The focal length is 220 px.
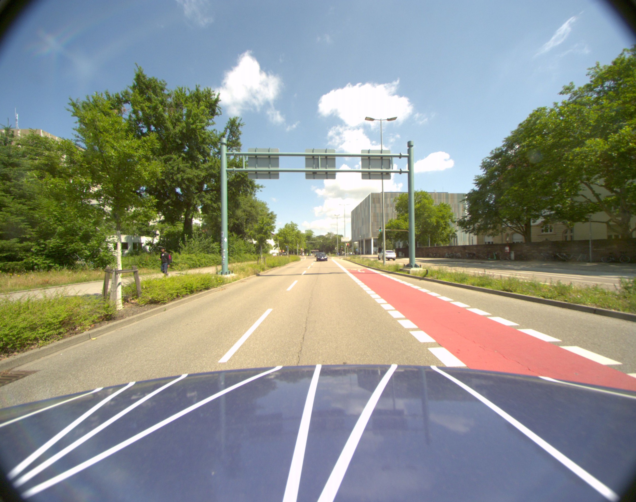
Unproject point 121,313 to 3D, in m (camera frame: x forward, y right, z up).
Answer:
(5.95, -5.28, -1.60)

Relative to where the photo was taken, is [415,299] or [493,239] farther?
[493,239]

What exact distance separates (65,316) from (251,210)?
32311 millimetres

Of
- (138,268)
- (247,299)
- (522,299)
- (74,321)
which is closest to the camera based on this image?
(74,321)

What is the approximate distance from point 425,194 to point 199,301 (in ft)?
177

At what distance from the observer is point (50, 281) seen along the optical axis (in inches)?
379

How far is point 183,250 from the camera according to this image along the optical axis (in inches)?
862

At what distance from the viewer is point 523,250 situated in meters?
27.8

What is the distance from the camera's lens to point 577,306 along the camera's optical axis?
510 centimetres

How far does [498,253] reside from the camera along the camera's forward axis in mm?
30908

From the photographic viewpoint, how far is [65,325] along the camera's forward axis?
410cm

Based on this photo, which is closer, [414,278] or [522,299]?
[522,299]

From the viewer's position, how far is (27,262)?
1122 cm

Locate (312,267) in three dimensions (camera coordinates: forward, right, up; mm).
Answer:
(22387, -709, -1436)

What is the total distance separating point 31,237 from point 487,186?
40.8 m

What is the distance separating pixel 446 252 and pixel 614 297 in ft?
126

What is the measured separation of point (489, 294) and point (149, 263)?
2025 cm

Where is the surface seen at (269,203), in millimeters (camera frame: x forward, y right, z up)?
(56044, -12629, 12584)

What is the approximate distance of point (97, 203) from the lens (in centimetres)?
561

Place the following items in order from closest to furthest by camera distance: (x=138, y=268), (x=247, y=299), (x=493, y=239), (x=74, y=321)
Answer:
(x=74, y=321), (x=247, y=299), (x=138, y=268), (x=493, y=239)

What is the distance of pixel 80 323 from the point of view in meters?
4.58

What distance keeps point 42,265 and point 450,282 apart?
1983 cm

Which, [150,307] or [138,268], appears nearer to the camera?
[150,307]
